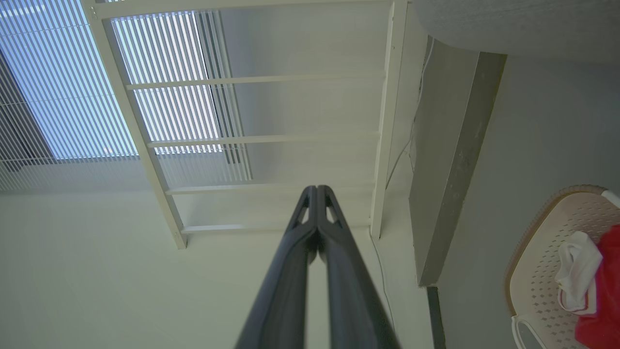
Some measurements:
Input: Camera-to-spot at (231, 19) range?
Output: 32.5 in
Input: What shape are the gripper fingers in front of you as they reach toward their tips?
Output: They are long and narrow, converging into an upside-down V shape.
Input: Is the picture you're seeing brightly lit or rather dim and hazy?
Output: It is rather dim and hazy, with the brightest light coming from the window blinds.
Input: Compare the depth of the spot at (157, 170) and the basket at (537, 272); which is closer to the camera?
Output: the basket at (537, 272)
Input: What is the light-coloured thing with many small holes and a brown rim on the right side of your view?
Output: It is a basket, with red and white cloth-like items inside.
